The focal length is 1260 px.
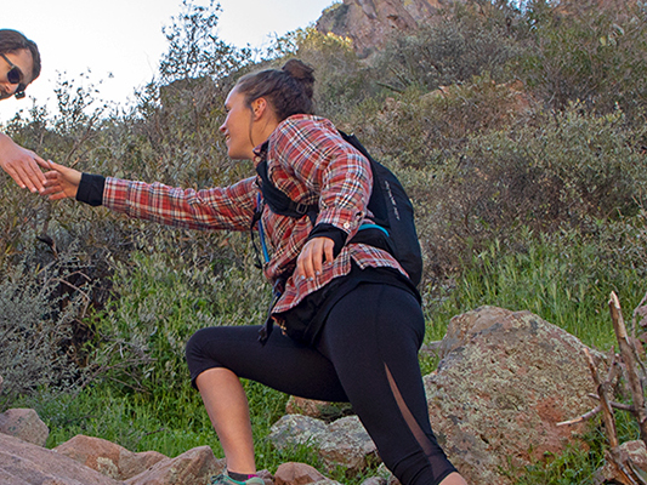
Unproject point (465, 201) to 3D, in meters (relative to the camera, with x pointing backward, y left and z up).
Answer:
(-9.92, -1.06, 0.31)

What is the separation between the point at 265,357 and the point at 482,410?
153 centimetres

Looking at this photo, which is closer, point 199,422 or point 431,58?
point 199,422

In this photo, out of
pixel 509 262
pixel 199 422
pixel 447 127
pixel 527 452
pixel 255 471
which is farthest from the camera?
pixel 447 127

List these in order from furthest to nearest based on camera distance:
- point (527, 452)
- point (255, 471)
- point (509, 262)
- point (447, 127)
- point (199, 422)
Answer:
1. point (447, 127)
2. point (509, 262)
3. point (199, 422)
4. point (527, 452)
5. point (255, 471)

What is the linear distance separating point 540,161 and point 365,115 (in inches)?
227

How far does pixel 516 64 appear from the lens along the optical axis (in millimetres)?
16716

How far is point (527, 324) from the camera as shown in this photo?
4.99 m

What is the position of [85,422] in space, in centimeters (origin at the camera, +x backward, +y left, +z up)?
(-541, 103, -78)

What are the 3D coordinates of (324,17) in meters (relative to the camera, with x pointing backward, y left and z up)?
(-44.71, 0.03, 7.88)

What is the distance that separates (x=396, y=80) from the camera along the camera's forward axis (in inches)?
813

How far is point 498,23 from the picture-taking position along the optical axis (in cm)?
2084

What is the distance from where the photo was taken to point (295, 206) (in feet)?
10.9

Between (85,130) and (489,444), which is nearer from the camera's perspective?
(489,444)

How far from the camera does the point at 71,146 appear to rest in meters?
8.50

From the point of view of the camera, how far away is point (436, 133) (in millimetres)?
13643

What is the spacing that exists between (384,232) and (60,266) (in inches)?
155

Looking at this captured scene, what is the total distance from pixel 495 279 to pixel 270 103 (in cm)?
529

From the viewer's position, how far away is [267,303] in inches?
260

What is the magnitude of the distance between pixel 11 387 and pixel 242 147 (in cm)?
271

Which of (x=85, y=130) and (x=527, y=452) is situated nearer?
(x=527, y=452)

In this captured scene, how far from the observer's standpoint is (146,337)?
6018mm

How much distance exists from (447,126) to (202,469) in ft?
33.7
